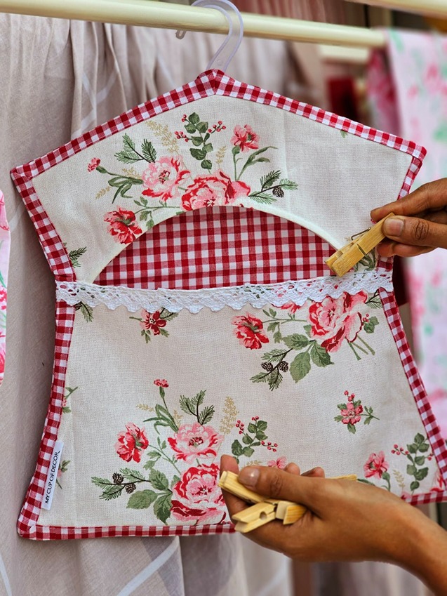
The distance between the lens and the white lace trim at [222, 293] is 82.1 centimeters.
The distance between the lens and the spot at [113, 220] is 80.9 centimeters.
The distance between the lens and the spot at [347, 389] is 84.4 centimeters.
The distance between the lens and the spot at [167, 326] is 82.2 centimeters.
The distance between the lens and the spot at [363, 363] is 84.3 centimeters.
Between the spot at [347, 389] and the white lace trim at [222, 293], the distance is 13.6 centimeters.
